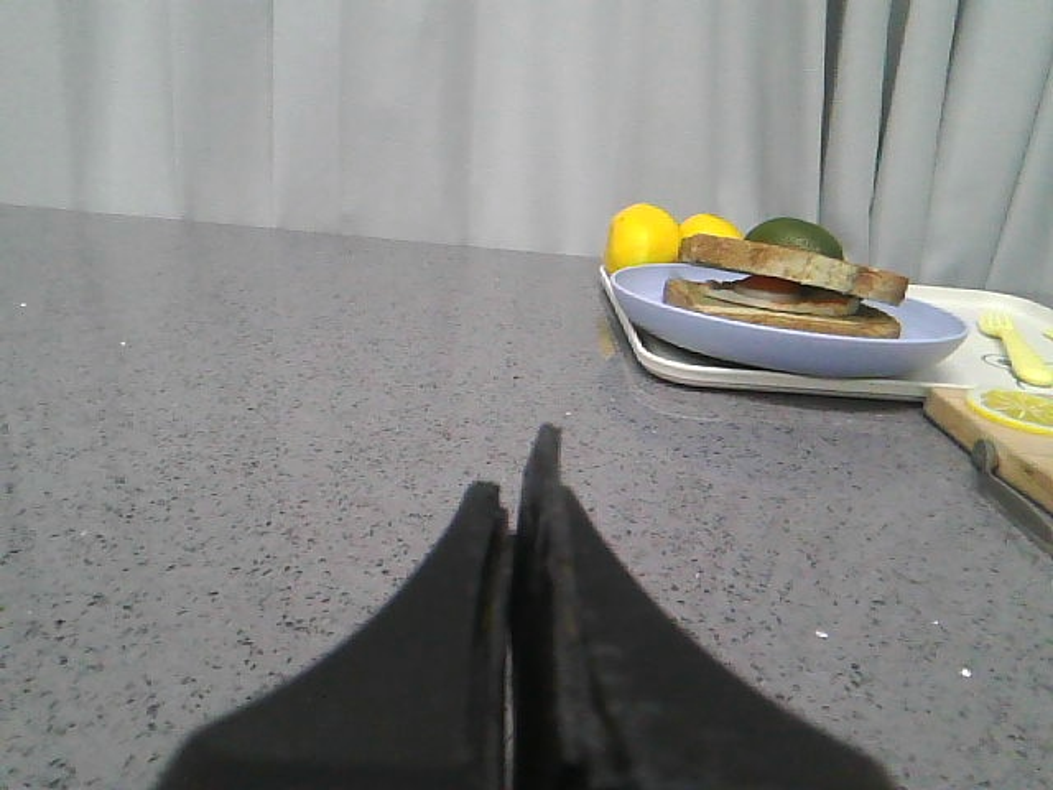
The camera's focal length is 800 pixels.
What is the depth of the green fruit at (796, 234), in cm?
63.3
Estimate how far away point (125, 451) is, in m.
0.34
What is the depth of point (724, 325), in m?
0.44
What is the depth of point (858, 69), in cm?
72.5
